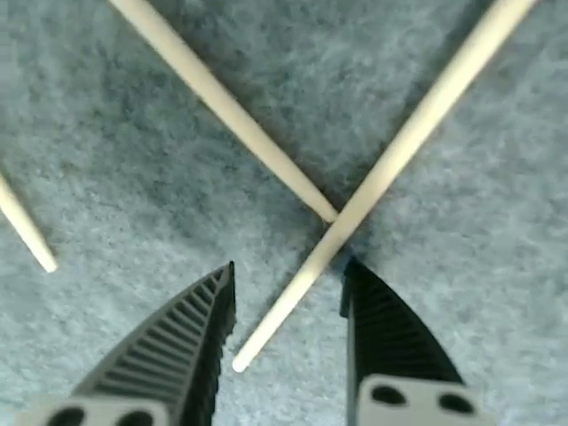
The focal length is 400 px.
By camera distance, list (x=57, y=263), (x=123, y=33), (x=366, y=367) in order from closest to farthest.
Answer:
1. (x=366, y=367)
2. (x=123, y=33)
3. (x=57, y=263)

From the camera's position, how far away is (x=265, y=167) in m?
0.13

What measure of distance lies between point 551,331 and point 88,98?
7.16 inches

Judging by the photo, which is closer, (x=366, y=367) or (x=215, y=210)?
(x=366, y=367)

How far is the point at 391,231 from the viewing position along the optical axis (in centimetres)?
13.6

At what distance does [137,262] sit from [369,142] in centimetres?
10.1

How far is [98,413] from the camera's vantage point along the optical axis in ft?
0.23

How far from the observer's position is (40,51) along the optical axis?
0.408 ft

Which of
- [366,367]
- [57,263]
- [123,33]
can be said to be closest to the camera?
[366,367]

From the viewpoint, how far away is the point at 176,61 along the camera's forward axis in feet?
0.39

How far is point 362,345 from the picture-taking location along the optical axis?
0.09 metres

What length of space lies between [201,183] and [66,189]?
2.04 inches

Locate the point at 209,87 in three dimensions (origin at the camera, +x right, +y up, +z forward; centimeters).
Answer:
(-2.2, 3.8, 12.0)

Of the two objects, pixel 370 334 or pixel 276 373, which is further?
pixel 276 373

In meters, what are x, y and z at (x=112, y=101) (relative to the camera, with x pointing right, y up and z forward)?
(-0.055, 0.036, 0.130)

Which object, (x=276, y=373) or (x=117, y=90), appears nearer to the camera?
(x=117, y=90)

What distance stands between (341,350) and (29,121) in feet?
0.47

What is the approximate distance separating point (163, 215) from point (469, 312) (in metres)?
0.12

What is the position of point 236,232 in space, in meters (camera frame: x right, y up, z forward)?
(-0.017, -0.007, 0.148)

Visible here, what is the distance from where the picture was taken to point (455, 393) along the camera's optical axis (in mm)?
74

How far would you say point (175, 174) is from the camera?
140mm

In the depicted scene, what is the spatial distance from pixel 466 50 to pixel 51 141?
0.438ft

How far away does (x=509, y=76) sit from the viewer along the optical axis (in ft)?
0.36
